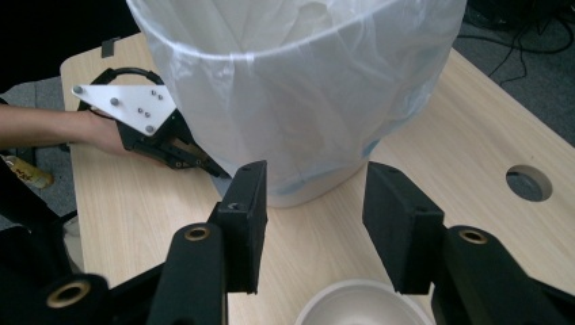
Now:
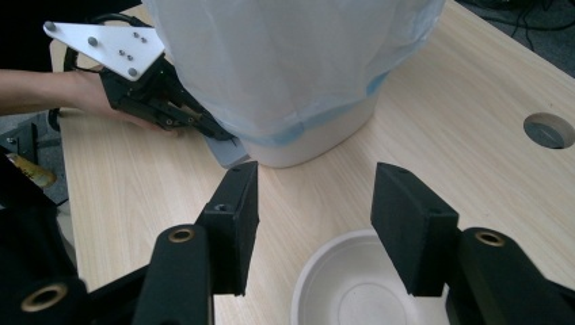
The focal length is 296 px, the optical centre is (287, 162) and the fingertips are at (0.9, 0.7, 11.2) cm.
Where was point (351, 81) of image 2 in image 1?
[349, 152]
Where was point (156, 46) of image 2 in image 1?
[170, 102]
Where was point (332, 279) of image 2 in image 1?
[327, 321]
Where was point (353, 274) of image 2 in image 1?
[346, 317]
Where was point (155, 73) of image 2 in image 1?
[167, 122]
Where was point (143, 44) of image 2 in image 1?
[159, 100]
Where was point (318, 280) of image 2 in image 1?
[314, 321]
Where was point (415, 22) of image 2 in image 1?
[409, 99]
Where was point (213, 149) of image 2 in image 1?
[218, 187]
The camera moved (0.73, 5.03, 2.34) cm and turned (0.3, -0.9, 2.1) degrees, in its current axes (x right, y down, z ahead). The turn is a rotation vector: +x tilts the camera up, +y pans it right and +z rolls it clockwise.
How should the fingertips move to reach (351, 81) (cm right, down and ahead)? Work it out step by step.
In image 1: (349, 152)
Lens distortion: small
Corrected for the turn = (349, 152) rotated by (-0.3, 0.9, -2.1) degrees = (353, 151)
Disparity in y = 151 - 81 = 70 px
Pixels from centre = 151 - 162 = -11 px
Depth = (focal length · move down - pixels from centre · move ahead) / disparity = (296 · 5.03 - (-11) · 2.34) / 70 = (1488.88 - (-25.74)) / 70 = 1514.62 / 70 = 21.6 cm
Right of the camera = (x - centre x) · depth / focal length = (351 - 287) · 21.6 / 296 = 4.7 cm
Down from the camera = (y - centre y) · depth / focal length = (81 - 162) · 21.6 / 296 = -5.9 cm
From the fingertips = (right, down, depth) - fingertips = (4.7, -5.9, 21.6) - (0.9, 0.7, 11.2) = (3.8, -6.6, 10.4) cm
Would the fingertips close on that exact spot? no
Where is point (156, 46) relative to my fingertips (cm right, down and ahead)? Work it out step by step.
In image 1: (170, 102)
Lens distortion: small
Corrected for the turn = (170, 102) rotated by (-0.3, 0.9, -2.1) degrees = (173, 108)
Disparity in y = 108 - 46 = 62 px
Pixels from centre = 108 - 162 = -54 px
Depth = (focal length · move down - pixels from centre · move ahead) / disparity = (296 · 5.03 - (-54) · 2.34) / 62 = (1488.88 - (-126.36)) / 62 = 1615.24 / 62 = 26.1 cm
Right of the camera = (x - centre x) · depth / focal length = (156 - 287) · 26.1 / 296 = -11.6 cm
Down from the camera = (y - centre y) · depth / focal length = (46 - 162) · 26.1 / 296 = -10.2 cm
From the fingertips = (right, down, depth) - fingertips = (-11.6, -10.2, 26.1) - (0.9, 0.7, 11.2) = (-12.5, -10.9, 14.9) cm
Would the fingertips close on that exact spot? no
